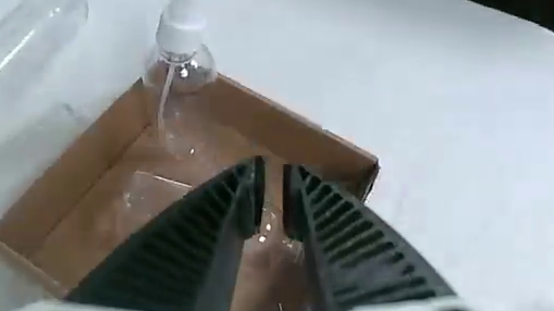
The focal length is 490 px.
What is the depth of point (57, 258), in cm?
29.0
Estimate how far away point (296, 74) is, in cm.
39.1
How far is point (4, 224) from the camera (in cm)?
26.1
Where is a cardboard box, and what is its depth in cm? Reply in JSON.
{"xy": [73, 216], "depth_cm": 30.4}
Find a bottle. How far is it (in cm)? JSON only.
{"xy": [180, 67], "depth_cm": 25.9}
